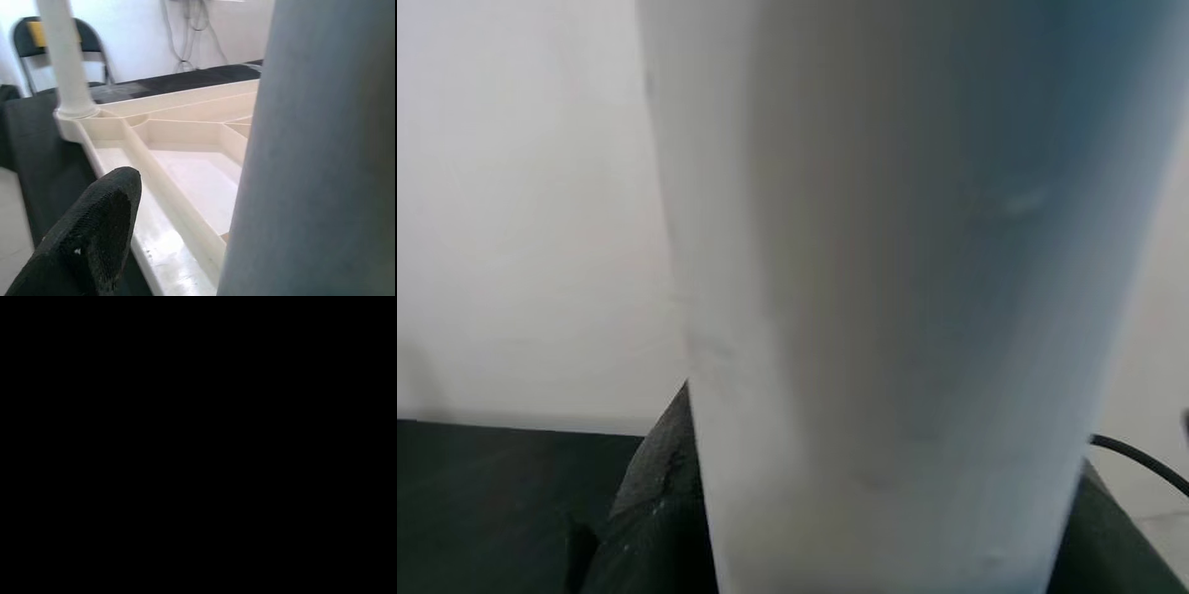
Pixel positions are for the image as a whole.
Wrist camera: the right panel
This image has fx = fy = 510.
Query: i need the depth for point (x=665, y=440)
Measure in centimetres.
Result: Around 7.6 cm.
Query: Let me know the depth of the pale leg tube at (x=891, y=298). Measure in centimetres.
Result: Around 5.6 cm.
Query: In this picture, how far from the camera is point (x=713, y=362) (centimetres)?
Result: Around 6.8 cm.
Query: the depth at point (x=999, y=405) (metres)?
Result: Around 0.062 m.
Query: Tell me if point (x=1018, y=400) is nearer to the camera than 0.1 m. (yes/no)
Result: Yes.
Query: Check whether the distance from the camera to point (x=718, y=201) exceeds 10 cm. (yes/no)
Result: No.
